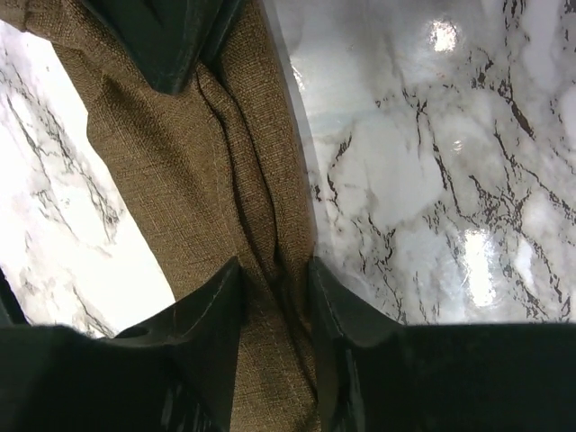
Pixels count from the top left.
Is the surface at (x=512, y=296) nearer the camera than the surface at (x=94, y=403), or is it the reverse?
the surface at (x=94, y=403)
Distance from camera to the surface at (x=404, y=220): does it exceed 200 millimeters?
no
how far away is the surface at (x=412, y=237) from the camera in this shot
137 millimeters
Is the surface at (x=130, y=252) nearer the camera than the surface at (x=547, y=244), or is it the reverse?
the surface at (x=547, y=244)
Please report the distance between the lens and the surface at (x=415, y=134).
125 millimeters
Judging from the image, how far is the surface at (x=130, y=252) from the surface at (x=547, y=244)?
189 millimeters
